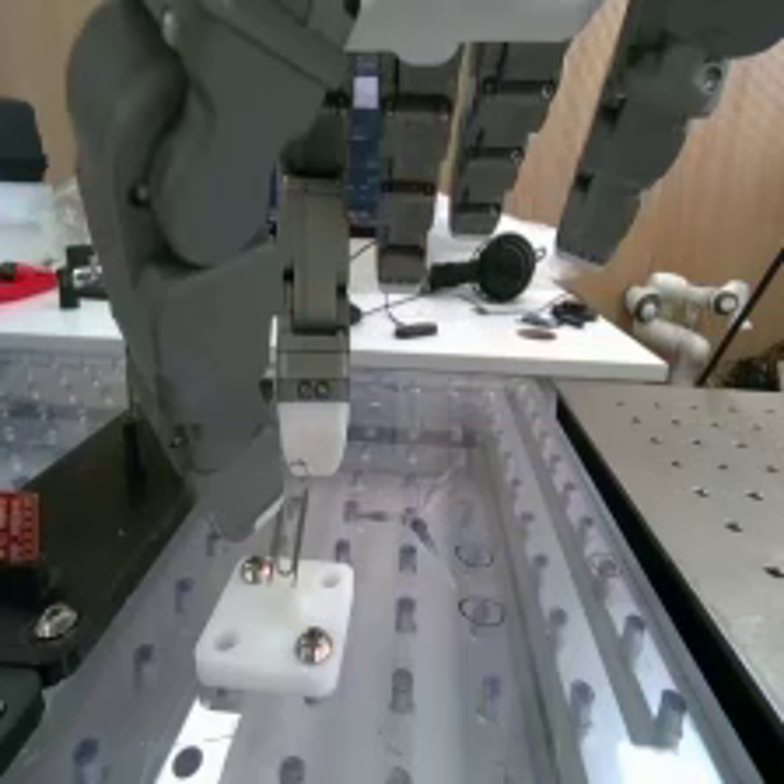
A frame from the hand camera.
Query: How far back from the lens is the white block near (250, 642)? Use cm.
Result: Approx. 13.3 cm
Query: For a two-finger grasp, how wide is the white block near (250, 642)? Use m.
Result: Approx. 0.038 m
